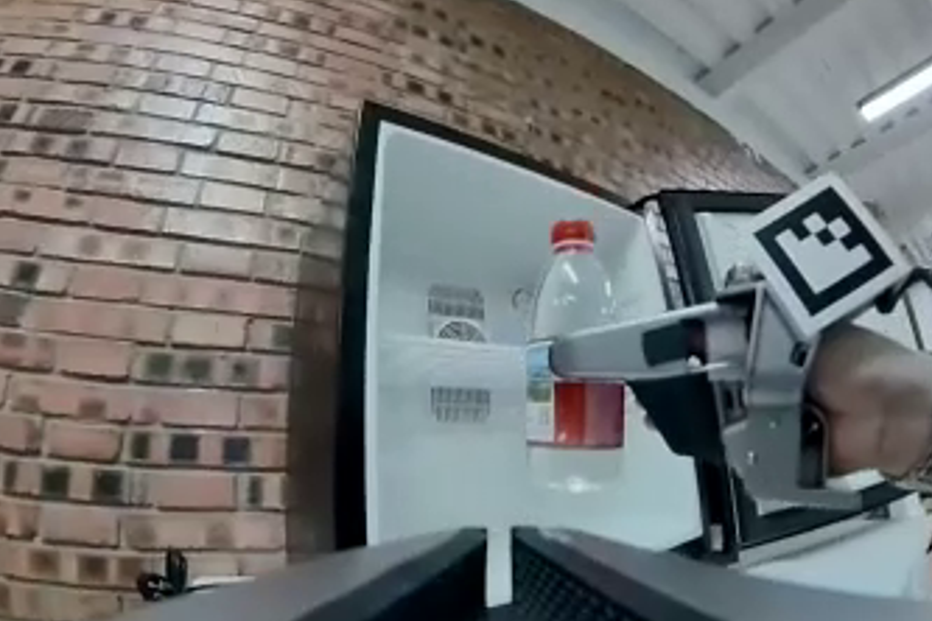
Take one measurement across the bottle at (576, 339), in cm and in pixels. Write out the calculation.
Physical size: about 17.3 cm
Endpoints: (576, 222), (576, 490)
Size in pixels = 490 - 222 = 268 px
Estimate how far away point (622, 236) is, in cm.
56.7
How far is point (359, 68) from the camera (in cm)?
88.5
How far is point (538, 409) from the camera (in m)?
0.248
